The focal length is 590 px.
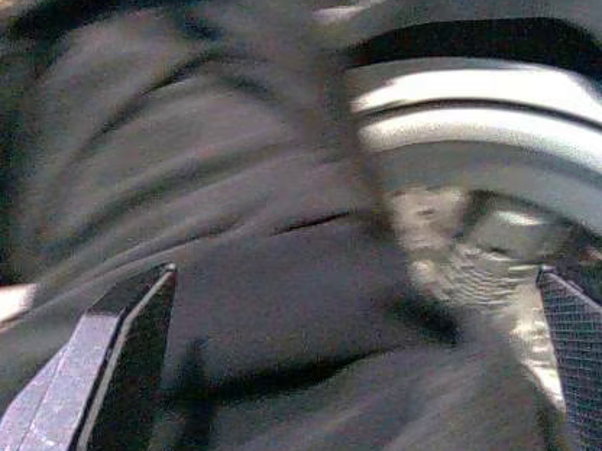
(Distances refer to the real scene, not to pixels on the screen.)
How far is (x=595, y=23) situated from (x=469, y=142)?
4.75 inches

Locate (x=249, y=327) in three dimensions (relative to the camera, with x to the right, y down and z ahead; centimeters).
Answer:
(-1.1, 2.2, 13.1)

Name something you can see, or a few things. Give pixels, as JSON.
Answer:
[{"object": "garment", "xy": [274, 302]}]

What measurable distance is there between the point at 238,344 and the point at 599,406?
71 millimetres

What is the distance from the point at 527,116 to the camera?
0.43 meters

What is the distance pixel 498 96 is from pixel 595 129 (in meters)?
0.07

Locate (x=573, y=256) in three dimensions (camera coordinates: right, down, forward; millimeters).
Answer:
(239, 27, 513)

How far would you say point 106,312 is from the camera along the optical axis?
0.09 metres

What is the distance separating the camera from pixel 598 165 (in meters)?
0.43

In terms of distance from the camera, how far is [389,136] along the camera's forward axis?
0.46 m

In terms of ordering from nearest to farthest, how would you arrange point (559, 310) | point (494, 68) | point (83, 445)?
1. point (83, 445)
2. point (559, 310)
3. point (494, 68)

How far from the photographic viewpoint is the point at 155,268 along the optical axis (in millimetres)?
105

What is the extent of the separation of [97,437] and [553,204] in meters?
0.47

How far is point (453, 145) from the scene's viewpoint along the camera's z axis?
0.47m

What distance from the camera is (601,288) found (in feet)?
0.32

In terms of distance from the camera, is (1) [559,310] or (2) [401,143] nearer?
(1) [559,310]

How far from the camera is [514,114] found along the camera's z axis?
43.6 centimetres

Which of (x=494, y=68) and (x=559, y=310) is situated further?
(x=494, y=68)
